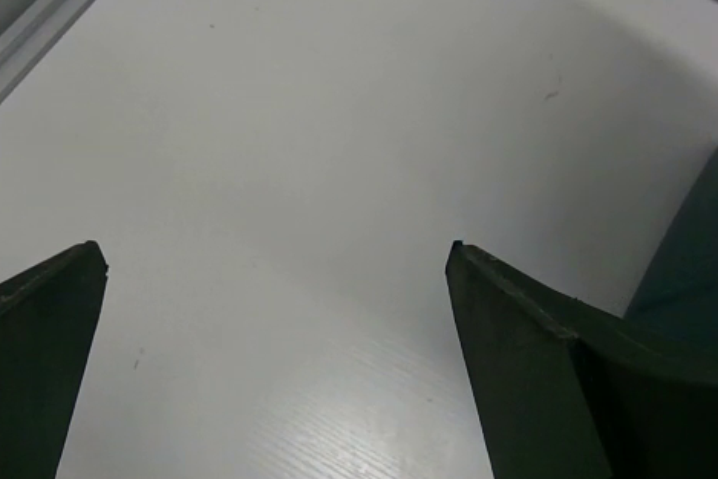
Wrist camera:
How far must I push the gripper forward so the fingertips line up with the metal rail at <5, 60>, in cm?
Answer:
27.0 centimetres
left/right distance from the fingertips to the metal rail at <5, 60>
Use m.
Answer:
0.208 metres left
